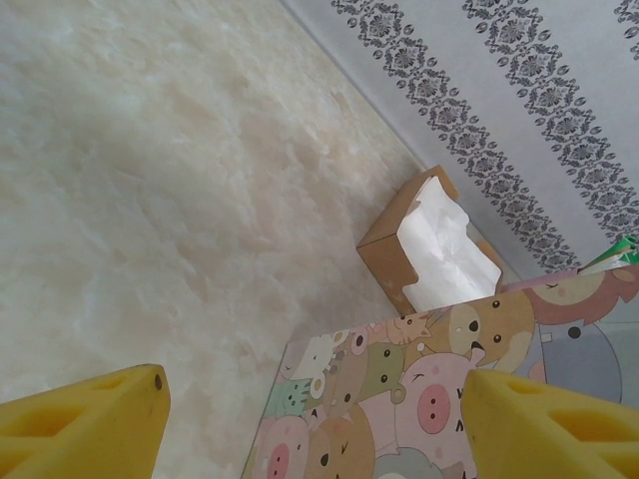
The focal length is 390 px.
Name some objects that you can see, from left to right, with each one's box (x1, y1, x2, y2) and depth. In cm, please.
1. cartoon animal print box: [243, 265, 639, 479]; 24.3 cm
2. brown cardboard tissue box: [357, 167, 501, 314]; 45.2 cm
3. green plastic packet: [578, 236, 639, 273]; 49.5 cm

